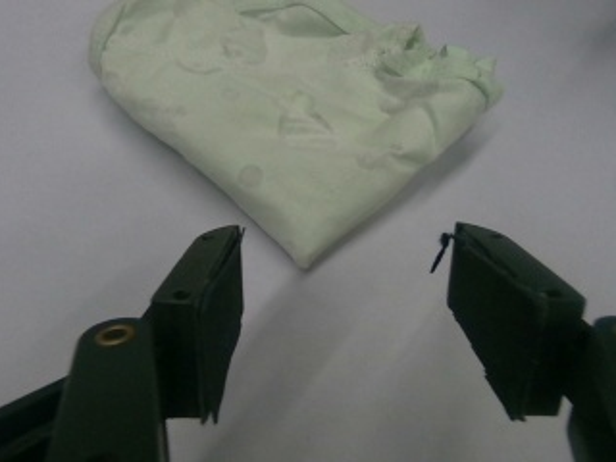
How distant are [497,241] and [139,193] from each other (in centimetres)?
12.4

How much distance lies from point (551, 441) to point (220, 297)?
4.42 inches

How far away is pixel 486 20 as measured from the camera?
0.754 ft

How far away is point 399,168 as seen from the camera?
0.147 m

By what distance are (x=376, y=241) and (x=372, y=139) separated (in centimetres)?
3.7

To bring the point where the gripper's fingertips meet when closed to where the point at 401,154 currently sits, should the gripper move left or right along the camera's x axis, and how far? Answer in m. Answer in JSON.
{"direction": "right", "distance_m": 0.024}

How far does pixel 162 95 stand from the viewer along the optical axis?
0.157 meters

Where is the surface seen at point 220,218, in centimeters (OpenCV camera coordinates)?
(-3.2, -0.5, 15.3)

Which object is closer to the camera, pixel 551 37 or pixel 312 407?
pixel 312 407

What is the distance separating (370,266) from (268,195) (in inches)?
1.72

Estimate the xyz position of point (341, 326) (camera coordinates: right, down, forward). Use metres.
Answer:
(0.011, 0.031, 0.137)

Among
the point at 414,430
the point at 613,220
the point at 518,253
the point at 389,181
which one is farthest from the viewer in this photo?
the point at 613,220

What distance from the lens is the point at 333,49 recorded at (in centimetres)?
18.1

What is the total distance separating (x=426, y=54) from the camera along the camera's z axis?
164 mm

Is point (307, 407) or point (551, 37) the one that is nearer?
point (307, 407)

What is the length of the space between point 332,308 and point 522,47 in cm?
18.1

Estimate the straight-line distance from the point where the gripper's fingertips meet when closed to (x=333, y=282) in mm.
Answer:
32

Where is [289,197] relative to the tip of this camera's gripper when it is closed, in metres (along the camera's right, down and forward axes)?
(-0.015, -0.019, 0.027)

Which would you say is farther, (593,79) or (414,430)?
(593,79)

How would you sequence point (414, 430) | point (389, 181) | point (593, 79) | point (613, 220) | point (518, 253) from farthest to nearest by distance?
point (593, 79) > point (613, 220) > point (389, 181) > point (414, 430) > point (518, 253)

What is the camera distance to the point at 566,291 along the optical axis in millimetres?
70

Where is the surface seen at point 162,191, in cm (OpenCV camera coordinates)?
(-5.5, -1.5, 15.7)

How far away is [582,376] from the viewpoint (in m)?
0.067

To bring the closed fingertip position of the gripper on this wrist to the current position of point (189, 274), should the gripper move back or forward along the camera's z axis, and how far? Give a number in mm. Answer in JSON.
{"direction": "back", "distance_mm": 36}

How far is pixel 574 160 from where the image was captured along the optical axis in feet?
0.599

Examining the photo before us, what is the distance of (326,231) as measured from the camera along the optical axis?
0.466ft

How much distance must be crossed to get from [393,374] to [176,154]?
115 mm
